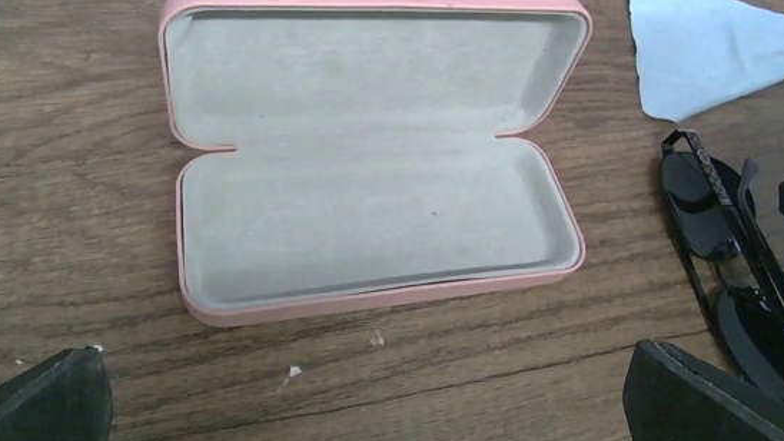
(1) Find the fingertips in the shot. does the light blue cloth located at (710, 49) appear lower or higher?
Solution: higher
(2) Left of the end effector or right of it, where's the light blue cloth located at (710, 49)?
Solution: right
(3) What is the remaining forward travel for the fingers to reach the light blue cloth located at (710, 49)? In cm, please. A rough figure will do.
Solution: about 28 centimetres
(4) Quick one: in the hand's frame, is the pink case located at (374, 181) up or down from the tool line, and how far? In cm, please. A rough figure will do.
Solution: down 4 centimetres
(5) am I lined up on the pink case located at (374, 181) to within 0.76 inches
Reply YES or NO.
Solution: NO
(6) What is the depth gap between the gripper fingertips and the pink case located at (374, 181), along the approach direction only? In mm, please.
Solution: about 155 millimetres
